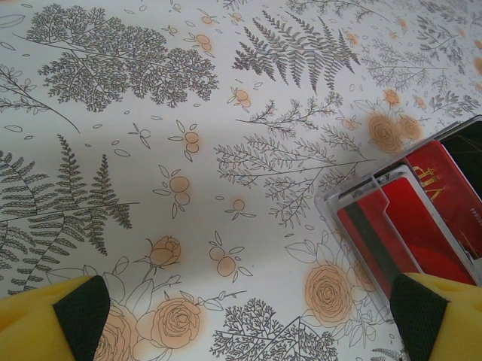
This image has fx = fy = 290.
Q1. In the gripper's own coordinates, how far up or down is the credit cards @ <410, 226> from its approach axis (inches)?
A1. The TCP, moving up or down in gripper coordinates to center on the credit cards @ <410, 226>, needs to go 1.7 inches down.

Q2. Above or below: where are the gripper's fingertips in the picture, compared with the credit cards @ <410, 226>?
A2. In the picture, the gripper's fingertips are below the credit cards @ <410, 226>.

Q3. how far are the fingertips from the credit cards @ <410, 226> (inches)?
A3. The credit cards @ <410, 226> are located 6.1 inches from the end effector's fingertips.

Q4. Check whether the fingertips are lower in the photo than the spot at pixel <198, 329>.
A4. No.

